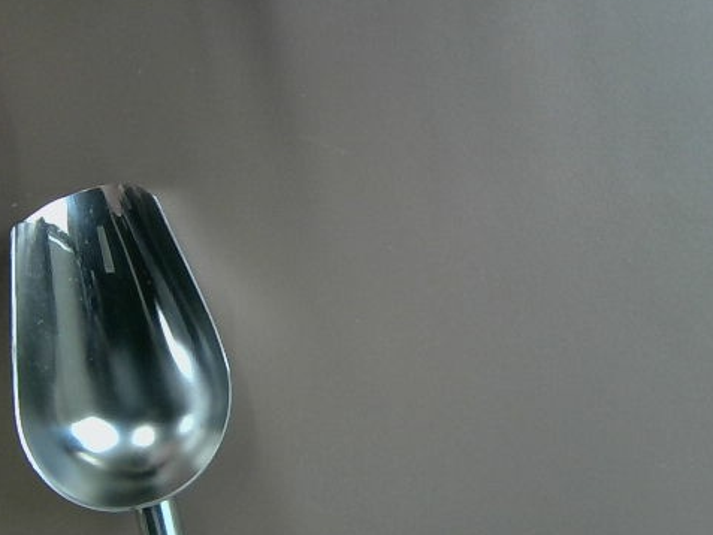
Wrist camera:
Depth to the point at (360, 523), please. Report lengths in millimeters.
358mm
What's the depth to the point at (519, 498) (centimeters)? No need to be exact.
36cm
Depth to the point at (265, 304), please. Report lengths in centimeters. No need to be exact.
34cm
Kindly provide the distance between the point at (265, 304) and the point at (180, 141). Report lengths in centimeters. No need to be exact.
9cm
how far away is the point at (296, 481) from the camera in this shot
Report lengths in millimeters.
354mm
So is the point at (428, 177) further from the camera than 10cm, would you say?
yes
